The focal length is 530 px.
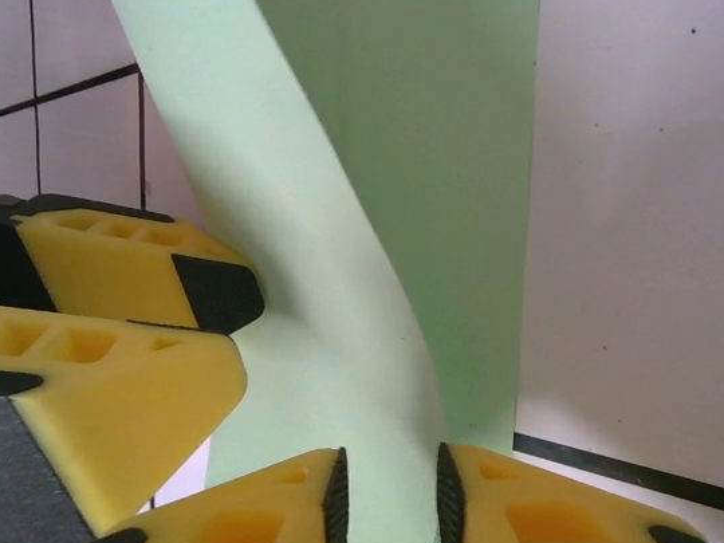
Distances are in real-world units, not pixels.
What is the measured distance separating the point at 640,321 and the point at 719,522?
3.6 centimetres

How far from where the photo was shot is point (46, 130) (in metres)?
0.253

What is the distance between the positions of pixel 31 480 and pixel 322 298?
0.234ft

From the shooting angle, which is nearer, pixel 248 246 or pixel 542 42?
pixel 542 42

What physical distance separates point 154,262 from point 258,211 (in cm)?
2.9

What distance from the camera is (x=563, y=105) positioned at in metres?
0.099

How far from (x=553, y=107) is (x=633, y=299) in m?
0.039

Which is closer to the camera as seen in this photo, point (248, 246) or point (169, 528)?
point (169, 528)

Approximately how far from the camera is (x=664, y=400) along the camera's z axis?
90 millimetres

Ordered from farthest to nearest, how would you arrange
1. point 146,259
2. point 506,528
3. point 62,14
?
point 62,14 → point 146,259 → point 506,528

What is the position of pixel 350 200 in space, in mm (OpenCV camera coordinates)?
(-3, -17, 131)

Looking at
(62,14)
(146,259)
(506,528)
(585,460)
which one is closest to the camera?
(506,528)

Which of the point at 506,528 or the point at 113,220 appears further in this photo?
the point at 113,220

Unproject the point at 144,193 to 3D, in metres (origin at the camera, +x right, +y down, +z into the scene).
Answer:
(-0.081, -0.029, 0.199)

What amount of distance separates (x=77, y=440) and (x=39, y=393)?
0.42 inches

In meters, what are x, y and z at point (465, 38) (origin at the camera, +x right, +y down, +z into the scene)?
(0.022, -0.049, 0.111)

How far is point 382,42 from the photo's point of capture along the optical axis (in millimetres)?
125

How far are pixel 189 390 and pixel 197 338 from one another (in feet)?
0.034

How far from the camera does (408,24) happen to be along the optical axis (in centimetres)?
12.0

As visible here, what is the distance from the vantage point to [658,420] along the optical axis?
9.1cm

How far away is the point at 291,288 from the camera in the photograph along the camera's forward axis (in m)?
0.143

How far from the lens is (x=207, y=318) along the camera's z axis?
145 millimetres

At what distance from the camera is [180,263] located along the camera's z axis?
0.139 metres
